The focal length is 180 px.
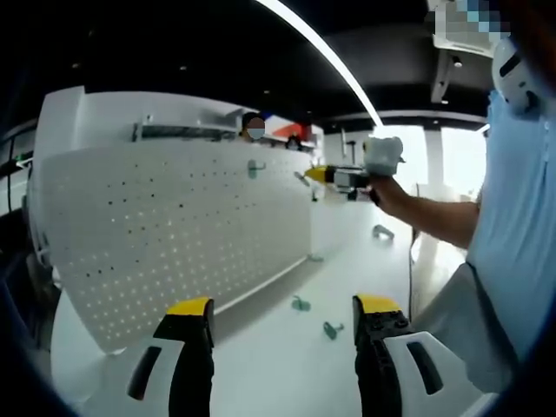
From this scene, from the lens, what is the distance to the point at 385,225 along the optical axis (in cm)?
96.8

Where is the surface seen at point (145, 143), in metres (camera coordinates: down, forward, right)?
(-0.112, 0.227, -0.223)

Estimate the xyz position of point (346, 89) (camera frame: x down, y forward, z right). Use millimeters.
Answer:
(-2487, 2956, 1311)

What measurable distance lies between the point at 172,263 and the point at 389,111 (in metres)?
4.668

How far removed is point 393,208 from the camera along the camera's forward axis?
0.993 feet

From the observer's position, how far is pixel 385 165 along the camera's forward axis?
28.0cm

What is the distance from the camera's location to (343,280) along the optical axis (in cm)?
49.1

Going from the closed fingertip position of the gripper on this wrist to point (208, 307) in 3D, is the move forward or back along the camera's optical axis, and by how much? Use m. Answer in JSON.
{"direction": "back", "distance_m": 0.032}

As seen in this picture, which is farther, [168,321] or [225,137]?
[225,137]

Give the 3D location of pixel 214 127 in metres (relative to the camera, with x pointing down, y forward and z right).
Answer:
(-1.220, 2.331, -0.965)

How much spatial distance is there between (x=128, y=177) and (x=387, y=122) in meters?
5.356

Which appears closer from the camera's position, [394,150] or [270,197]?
[394,150]

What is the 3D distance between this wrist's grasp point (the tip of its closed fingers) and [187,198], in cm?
25.8

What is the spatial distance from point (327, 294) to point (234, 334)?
9.97 inches

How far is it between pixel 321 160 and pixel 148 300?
4967 millimetres

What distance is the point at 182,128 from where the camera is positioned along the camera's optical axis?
6.562ft

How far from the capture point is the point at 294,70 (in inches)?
92.34

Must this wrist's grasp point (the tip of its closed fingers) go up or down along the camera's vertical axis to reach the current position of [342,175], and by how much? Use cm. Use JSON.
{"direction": "up", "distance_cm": 11.9}

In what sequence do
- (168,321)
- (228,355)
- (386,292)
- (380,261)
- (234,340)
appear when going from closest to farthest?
(168,321)
(228,355)
(234,340)
(386,292)
(380,261)

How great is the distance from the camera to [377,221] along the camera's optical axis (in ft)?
3.558

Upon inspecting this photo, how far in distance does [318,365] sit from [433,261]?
575 millimetres

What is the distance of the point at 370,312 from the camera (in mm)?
79

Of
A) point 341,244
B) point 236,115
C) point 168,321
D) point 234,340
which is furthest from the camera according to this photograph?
point 236,115

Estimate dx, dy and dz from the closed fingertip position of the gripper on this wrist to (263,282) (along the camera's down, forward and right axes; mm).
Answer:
(146, 363, -47)

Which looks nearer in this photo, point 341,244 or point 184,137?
point 341,244

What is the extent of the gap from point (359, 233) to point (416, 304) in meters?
0.588

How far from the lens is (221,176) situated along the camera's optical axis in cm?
35.7
